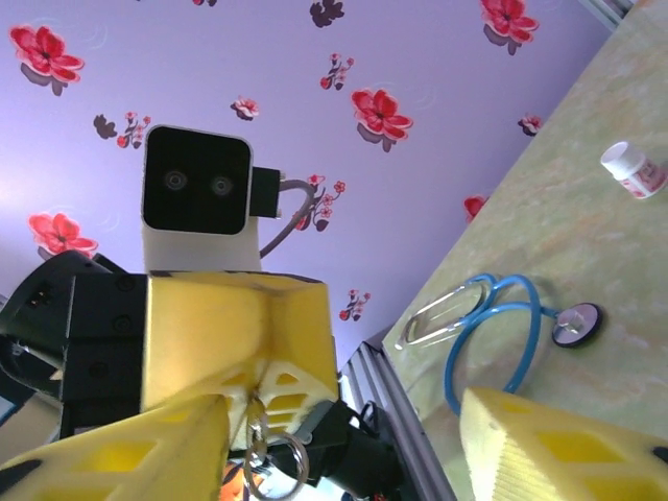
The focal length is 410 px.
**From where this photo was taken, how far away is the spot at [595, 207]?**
The camera is 42.1 centimeters from the spot at [595, 207].

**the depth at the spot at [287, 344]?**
I'd estimate 8.9 centimeters.

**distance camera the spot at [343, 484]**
Roughly 42.8 centimeters.

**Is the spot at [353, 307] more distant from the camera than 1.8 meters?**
No

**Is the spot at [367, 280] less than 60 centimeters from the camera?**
No

